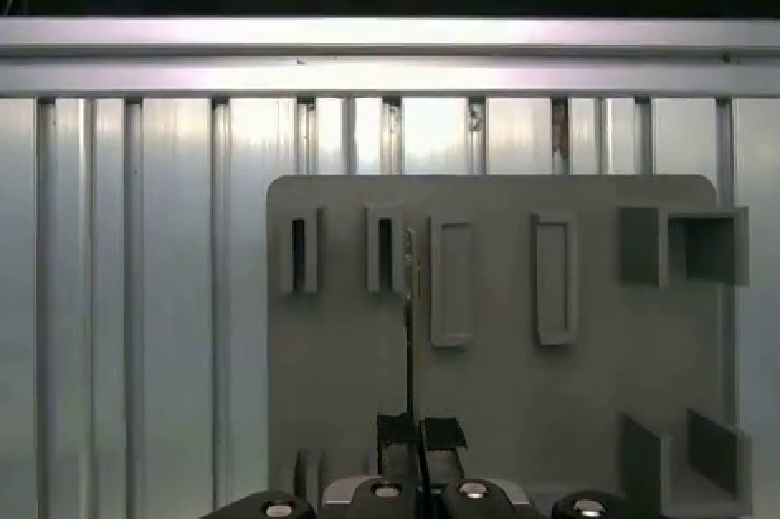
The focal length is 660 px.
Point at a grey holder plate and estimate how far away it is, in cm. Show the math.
Position in the image: (569, 333)
Edge pixels: (270, 347), (721, 347)
Size in the image = 721 − 270 = 451 px
Actual size ≈ 20.8 cm
Distance from the camera = focal length × actual size ÷ size in the image = 660 × 20.8 ÷ 451 = 30.4 cm
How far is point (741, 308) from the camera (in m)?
0.309
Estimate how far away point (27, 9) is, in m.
1.110
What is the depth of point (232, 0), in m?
1.116
